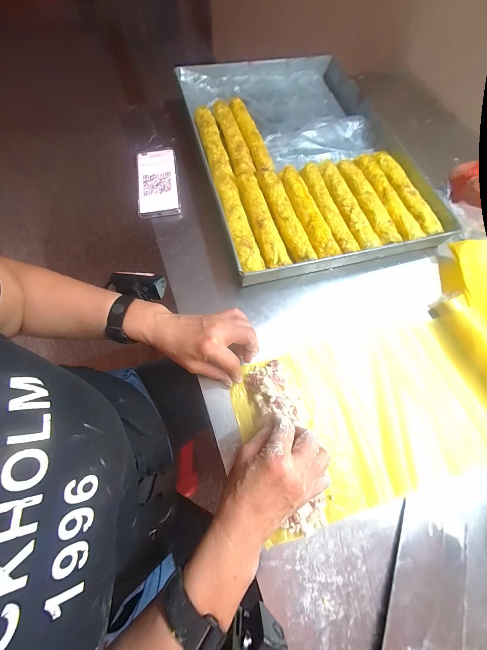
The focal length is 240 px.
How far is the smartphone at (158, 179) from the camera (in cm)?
46.2
